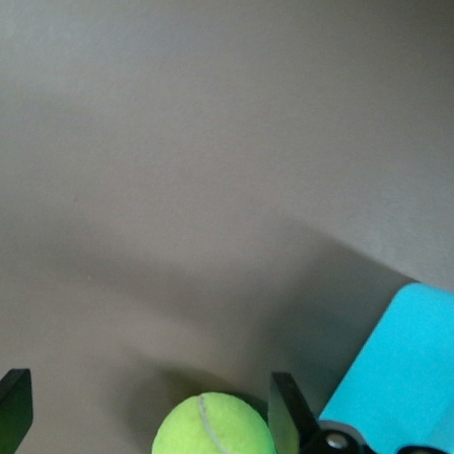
Which way is the tennis ball at pixel (214, 438) from the fingertips, left or right, and how far?
Answer:
0.026 metres right
From the camera's perspective on the wrist, up or down to point at the tennis ball at pixel (214, 438)?
Answer:
Down
How far forward until the jaws are level with the tennis ball at pixel (214, 438)?
Answer:
Roughly 0.018 metres
